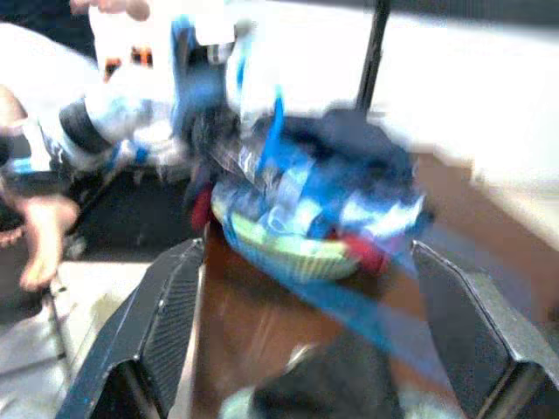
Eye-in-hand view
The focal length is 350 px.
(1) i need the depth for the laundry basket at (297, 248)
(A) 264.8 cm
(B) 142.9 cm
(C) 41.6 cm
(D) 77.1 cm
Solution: (C) 41.6 cm
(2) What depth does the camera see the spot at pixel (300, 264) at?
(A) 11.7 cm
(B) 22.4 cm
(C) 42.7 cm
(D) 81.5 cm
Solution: (C) 42.7 cm
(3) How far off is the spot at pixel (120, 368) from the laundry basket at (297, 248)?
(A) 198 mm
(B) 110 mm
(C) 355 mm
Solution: (C) 355 mm
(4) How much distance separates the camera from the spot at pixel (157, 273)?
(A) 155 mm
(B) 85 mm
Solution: (B) 85 mm
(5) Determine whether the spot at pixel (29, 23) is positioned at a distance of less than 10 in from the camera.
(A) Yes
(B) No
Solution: (B) No
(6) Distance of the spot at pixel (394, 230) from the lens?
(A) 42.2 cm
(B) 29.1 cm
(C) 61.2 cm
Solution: (A) 42.2 cm
